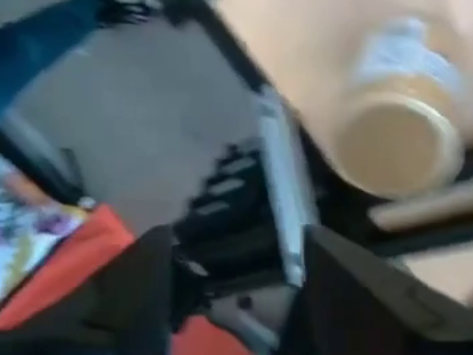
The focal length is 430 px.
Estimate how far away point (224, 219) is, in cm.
46.6
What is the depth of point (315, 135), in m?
0.347
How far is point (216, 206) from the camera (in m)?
0.491
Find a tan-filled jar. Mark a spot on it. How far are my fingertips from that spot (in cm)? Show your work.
Where the fingertips would meet: at (237, 240), depth ≈ 10.9 cm
Tan-filled jar: at (396, 139), depth ≈ 19.8 cm
Forward = object depth - fingertip depth = 19.8 - 10.9 = 8.9 cm
Right of the fingertips ≈ 8.2 cm
Down from the fingertips ≈ -3.1 cm
Straight-line distance = √(forward² + right² + down²) = √(8.9² + 8.2² + (-3.1)²) = 12.5 cm
